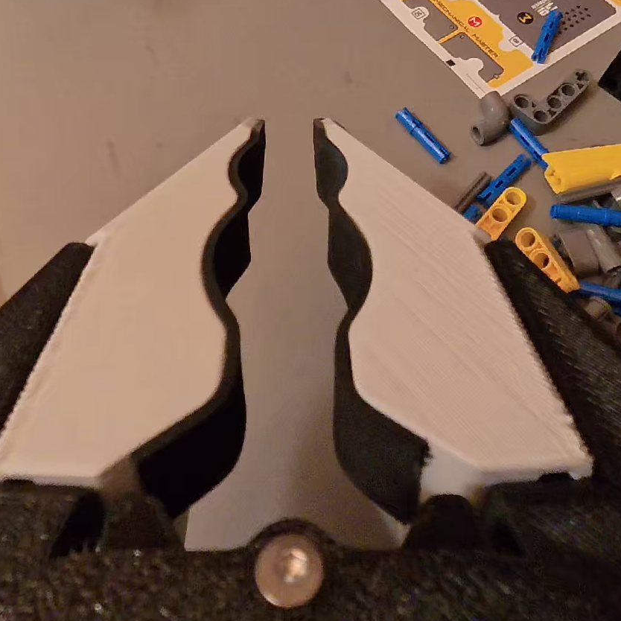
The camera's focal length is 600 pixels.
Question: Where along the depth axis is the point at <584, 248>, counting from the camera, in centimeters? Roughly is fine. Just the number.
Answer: 19

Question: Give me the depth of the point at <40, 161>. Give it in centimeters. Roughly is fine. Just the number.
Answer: 20

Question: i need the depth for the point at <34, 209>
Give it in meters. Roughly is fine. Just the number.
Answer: 0.20

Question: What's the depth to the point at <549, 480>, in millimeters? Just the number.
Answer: 70

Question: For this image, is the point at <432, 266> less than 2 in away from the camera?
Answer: Nope

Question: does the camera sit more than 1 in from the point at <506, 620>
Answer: Yep

